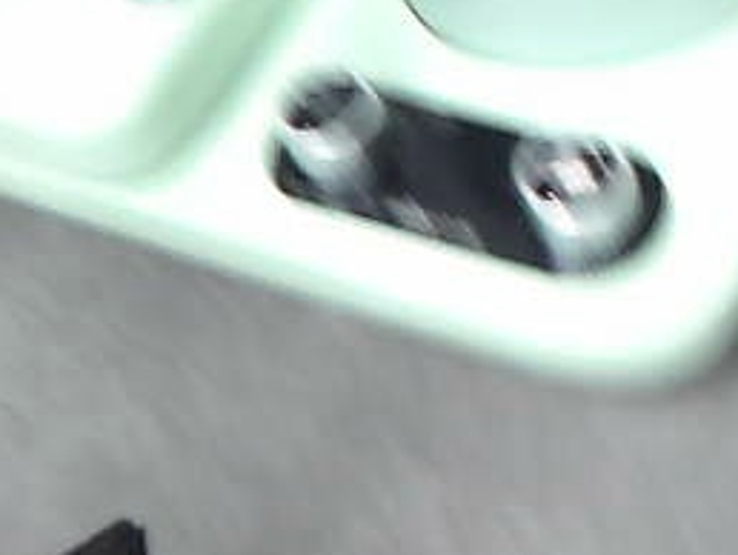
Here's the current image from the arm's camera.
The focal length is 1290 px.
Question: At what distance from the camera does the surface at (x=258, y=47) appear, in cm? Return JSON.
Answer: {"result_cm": 45.0}

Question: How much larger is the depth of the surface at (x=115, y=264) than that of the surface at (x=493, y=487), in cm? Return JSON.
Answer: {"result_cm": 9.0}

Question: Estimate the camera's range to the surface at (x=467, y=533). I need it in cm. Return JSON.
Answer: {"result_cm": 39.2}

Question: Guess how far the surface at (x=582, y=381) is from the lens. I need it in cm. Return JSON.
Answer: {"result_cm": 41.0}

